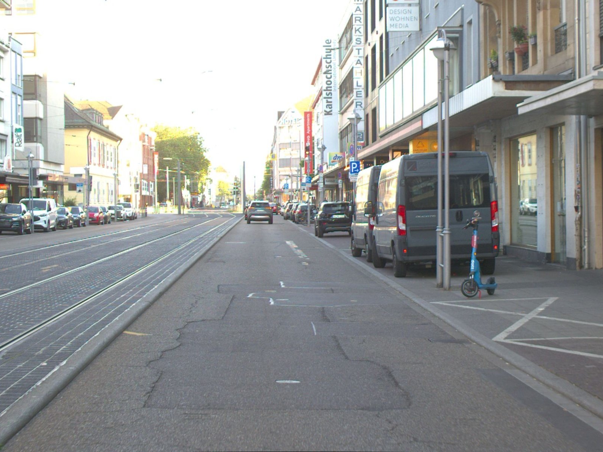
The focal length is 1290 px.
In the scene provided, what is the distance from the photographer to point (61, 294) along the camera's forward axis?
20.2 meters

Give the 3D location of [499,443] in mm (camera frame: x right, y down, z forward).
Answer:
(1278, 1389, 8332)

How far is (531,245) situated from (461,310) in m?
14.8

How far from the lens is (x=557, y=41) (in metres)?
29.5

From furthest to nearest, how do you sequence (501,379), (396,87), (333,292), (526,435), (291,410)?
1. (396,87)
2. (333,292)
3. (501,379)
4. (291,410)
5. (526,435)

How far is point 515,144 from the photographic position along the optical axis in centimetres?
3448

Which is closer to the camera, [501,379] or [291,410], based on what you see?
[291,410]

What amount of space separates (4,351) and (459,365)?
4405 millimetres

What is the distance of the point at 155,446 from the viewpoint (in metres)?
8.12

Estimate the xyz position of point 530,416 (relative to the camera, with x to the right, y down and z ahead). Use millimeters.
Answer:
(1660, 1375, 9379)

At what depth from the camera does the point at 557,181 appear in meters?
29.4

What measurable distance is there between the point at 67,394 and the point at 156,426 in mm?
1425

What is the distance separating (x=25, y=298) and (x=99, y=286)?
267 centimetres

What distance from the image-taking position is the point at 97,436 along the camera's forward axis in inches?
329

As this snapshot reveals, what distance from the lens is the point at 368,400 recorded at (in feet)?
33.1

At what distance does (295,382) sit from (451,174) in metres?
12.2

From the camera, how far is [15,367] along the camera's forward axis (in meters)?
11.2

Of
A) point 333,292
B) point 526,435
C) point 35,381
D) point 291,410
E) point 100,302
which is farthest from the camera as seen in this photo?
point 333,292

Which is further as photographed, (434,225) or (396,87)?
(396,87)

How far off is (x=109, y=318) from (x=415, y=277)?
36.4ft

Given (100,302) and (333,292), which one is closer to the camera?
(100,302)

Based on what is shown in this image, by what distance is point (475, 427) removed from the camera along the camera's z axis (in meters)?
8.92

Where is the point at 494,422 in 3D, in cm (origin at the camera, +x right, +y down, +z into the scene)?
(137, 139, 916)
